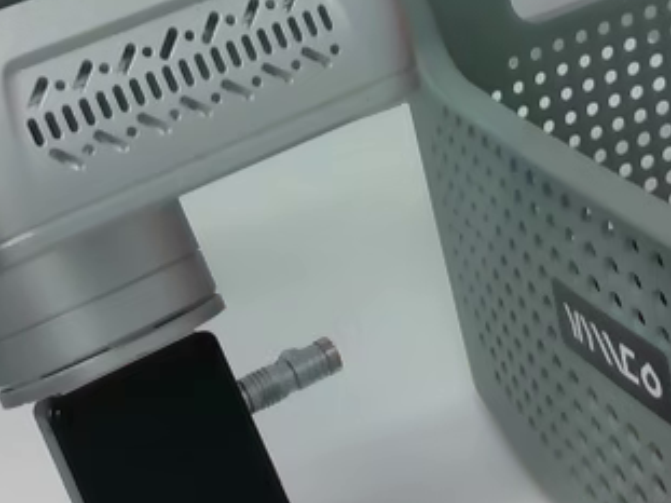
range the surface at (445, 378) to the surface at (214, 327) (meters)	0.127
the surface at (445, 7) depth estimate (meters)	0.478
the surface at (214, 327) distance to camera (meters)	0.606
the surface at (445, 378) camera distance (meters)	0.530
